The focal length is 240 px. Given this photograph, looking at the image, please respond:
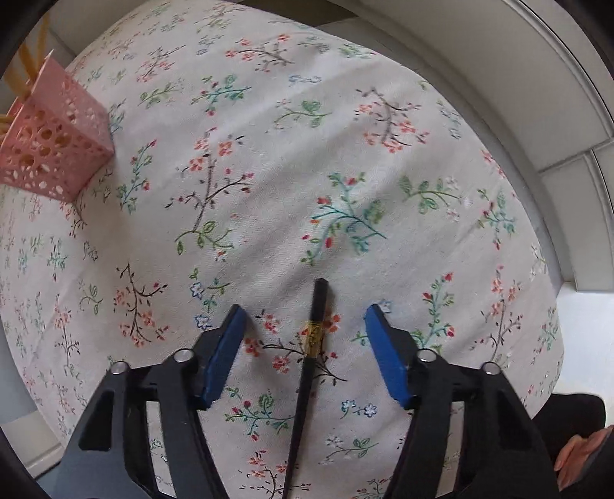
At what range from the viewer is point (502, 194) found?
0.124 metres

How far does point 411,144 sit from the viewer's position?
4.95 inches

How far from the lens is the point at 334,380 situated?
11.7cm

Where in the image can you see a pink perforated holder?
(54, 142)

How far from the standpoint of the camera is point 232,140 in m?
0.127

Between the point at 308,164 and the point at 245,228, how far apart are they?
0.050 metres

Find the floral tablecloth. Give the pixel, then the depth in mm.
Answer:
(269, 154), 126 mm

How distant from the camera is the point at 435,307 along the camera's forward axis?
0.120m

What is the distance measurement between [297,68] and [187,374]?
189 millimetres

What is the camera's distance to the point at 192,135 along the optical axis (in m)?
0.128

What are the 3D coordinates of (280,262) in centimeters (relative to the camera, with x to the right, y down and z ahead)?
(-1.4, 0.6, 12.2)

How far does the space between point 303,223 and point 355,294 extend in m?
0.046

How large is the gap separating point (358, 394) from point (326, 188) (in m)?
0.118

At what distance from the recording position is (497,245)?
0.122m

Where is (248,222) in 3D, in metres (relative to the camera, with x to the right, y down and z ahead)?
(-0.031, -0.016, 0.123)

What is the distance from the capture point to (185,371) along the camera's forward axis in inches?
2.59

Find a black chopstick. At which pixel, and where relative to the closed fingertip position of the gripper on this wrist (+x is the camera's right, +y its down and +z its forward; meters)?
[310, 357], offset (0.002, 0.021, -0.015)
